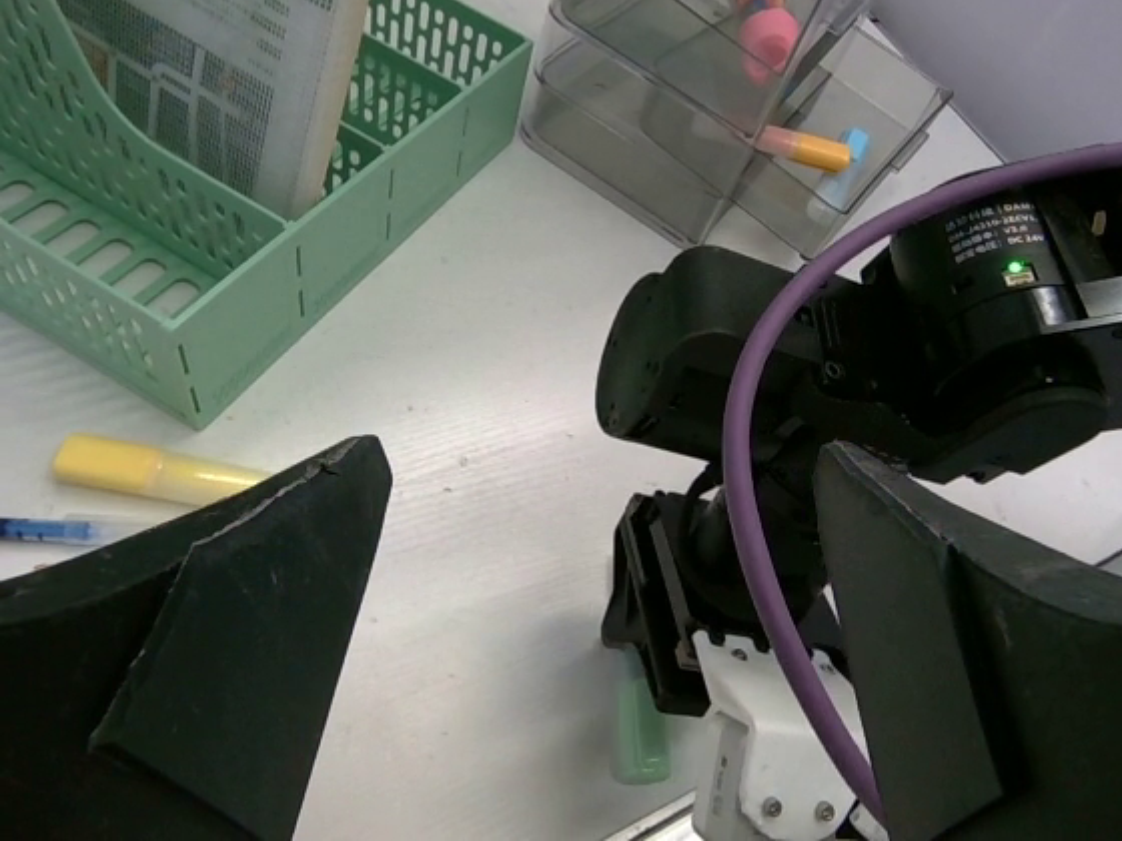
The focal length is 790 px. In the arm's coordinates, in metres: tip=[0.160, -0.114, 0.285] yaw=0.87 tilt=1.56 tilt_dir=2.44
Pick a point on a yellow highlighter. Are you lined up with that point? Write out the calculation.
Yellow highlighter: pixel (91, 461)
Spot straight below the gripper: (430, 761)
Error right in the picture: about -0.182 m
Error up in the picture: about 0.115 m
Picture right, in the arm's axes = (cos(yaw), sin(yaw)) = (cos(0.87), sin(0.87)) = (0.645, 0.764)
Picture up, in the arm's axes = (-sin(yaw), cos(yaw)) = (-0.764, 0.645)
Move = error right * picture right + error up * picture up = -0.182 * (0.645, 0.764) + 0.115 * (-0.764, 0.645) = (-0.205, -0.065) m
Target = tip + move = (0.160, -0.114) + (-0.205, -0.065) = (-0.045, -0.179) m
Length of the move = sqrt((-0.205)^2 + (-0.065)^2) = 0.215 m
Lined up (within 0.02 m)? 0.215 >= 0.02, so no
